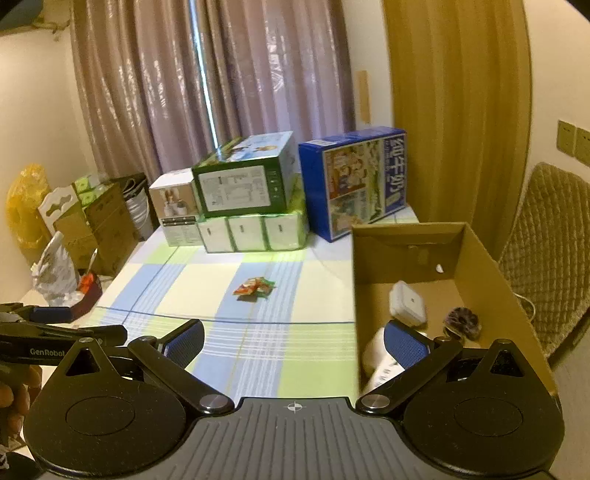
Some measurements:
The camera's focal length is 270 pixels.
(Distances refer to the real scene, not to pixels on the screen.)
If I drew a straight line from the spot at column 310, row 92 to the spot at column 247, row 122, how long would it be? 15.6 inches
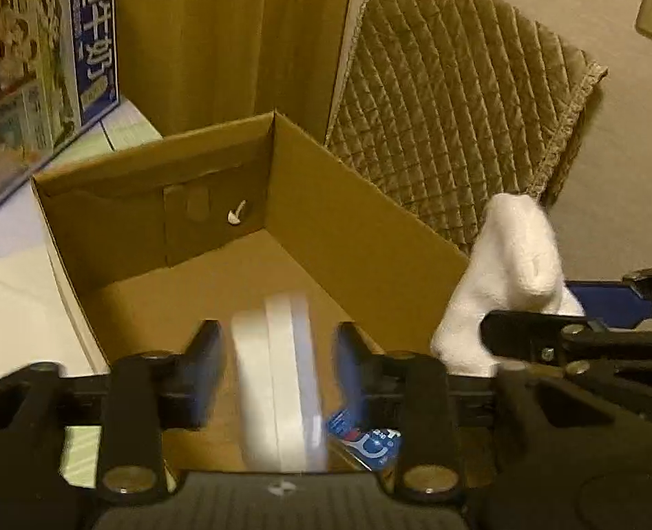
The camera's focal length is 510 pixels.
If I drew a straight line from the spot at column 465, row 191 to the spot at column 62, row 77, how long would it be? 23.1 inches
